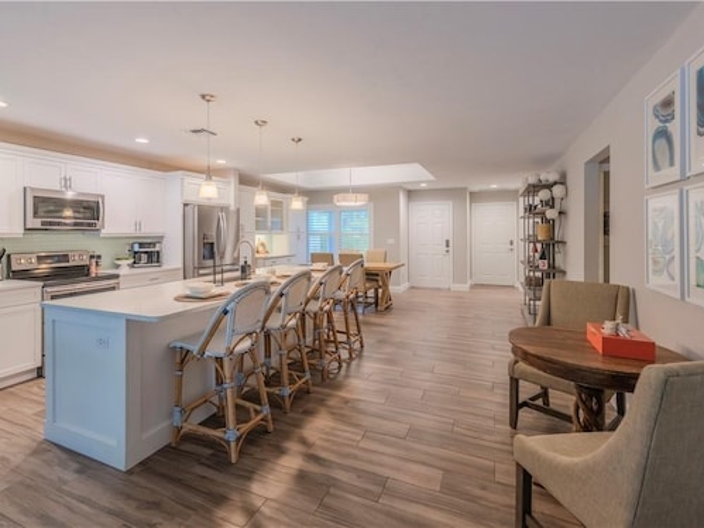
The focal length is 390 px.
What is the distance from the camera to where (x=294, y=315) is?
2947 millimetres

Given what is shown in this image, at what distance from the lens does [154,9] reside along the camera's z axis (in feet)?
5.85

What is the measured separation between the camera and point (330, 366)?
3.91 meters

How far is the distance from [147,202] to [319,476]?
4.24m

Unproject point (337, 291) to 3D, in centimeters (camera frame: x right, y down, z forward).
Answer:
(-16, 28, 399)

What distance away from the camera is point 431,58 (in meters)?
2.42

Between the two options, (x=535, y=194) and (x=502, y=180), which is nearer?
(x=535, y=194)

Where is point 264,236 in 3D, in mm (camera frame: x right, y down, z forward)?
(-1688, -527, 7322)

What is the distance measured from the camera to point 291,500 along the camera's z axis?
1908mm

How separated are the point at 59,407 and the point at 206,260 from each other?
3.27m

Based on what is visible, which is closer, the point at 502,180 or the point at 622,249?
the point at 622,249

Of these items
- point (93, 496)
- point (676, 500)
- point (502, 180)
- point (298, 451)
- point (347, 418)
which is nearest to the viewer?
point (676, 500)

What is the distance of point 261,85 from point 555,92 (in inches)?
87.4

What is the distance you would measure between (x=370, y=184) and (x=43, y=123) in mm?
6123

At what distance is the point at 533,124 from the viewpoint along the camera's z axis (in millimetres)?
3960

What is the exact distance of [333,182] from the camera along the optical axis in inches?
348

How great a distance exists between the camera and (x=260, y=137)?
4.18 meters

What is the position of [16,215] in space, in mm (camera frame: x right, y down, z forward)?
(-3223, -468, 3520)

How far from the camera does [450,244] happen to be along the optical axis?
30.8ft

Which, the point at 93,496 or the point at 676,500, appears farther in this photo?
the point at 93,496

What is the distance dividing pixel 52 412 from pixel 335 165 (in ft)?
15.5

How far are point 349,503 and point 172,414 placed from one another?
123 cm

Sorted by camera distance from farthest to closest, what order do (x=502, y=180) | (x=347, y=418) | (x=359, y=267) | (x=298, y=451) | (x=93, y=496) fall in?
(x=502, y=180) > (x=359, y=267) > (x=347, y=418) > (x=298, y=451) > (x=93, y=496)
